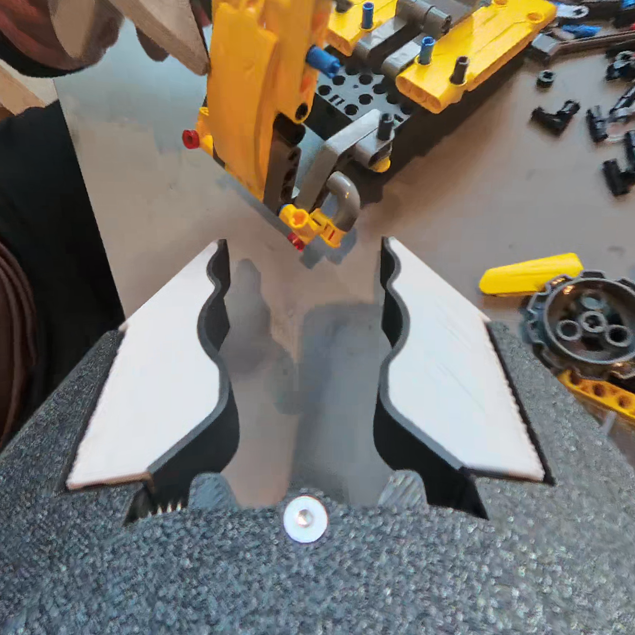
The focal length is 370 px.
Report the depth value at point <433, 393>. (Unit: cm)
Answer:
7.7
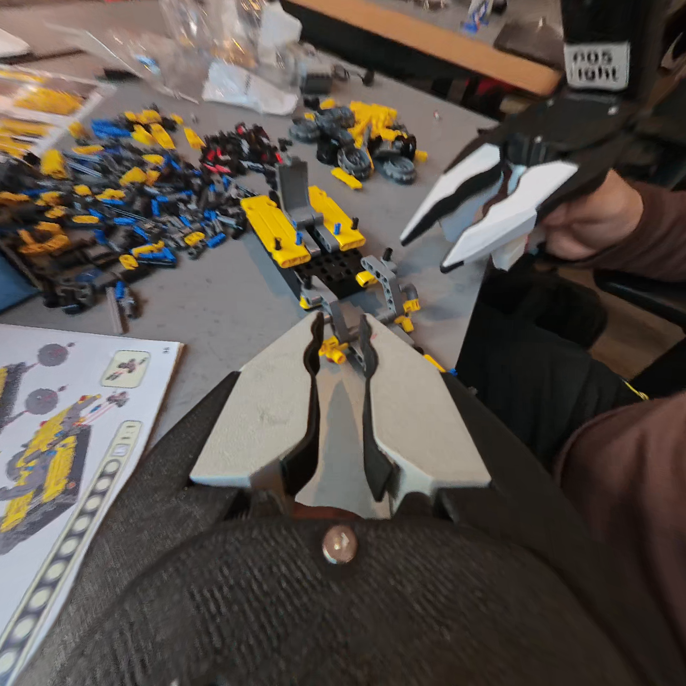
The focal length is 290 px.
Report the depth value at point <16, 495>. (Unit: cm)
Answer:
12.8
